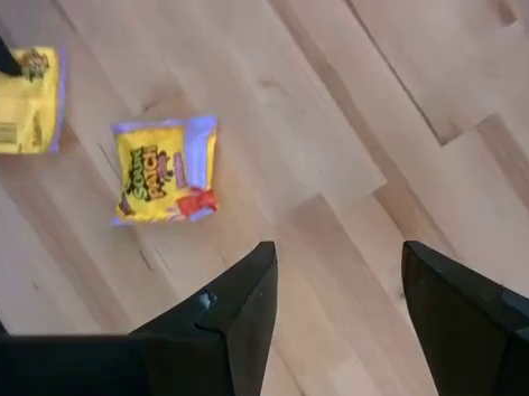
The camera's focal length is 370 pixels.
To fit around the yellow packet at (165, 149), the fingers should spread 6.7 cm.
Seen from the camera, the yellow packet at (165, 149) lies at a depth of 25.3 cm.
